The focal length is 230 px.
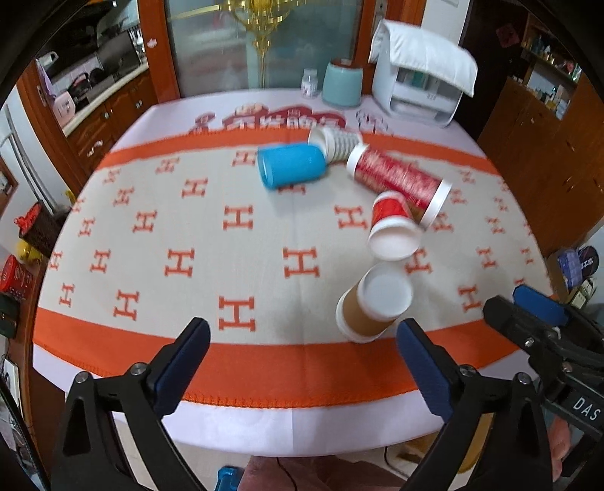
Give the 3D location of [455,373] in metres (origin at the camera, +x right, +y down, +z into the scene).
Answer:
(0.059, 0.045, 0.066)

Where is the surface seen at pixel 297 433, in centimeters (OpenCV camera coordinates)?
(-0.3, 20.5, 21.2)

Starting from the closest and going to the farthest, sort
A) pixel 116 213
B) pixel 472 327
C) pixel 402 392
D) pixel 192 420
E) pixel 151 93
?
pixel 192 420
pixel 402 392
pixel 472 327
pixel 116 213
pixel 151 93

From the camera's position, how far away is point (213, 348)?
0.841 feet

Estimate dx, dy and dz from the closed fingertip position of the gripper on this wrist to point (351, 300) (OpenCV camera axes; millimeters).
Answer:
(54, 12, 110)

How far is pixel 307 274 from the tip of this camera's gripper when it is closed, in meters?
0.18

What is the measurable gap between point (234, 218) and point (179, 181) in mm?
162

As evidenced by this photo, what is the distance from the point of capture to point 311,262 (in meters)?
0.32

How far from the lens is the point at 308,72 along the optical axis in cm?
53.3

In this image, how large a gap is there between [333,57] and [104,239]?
84.1 cm

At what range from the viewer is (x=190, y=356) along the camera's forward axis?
0.09 meters

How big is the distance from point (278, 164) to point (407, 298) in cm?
26.5

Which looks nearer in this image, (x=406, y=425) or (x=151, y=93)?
(x=406, y=425)

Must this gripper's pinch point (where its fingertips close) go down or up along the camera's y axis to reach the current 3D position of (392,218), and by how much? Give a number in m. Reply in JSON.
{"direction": "up", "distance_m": 0.083}

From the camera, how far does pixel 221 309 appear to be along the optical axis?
28.1cm

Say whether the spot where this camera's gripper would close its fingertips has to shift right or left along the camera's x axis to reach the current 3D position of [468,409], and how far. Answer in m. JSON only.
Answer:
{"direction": "right", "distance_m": 0.053}

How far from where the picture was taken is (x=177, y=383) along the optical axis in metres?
0.08

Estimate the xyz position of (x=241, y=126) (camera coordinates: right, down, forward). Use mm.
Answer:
(-146, -319, 495)

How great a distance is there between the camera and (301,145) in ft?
1.18

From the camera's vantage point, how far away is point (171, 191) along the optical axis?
379mm

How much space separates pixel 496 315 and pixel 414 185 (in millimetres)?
262

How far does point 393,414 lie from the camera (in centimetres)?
22.3

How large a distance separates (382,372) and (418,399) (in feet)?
0.22

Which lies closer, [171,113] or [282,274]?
[282,274]

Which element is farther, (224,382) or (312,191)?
(312,191)

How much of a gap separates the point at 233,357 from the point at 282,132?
0.46 metres

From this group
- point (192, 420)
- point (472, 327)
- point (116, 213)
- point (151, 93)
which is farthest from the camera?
point (151, 93)
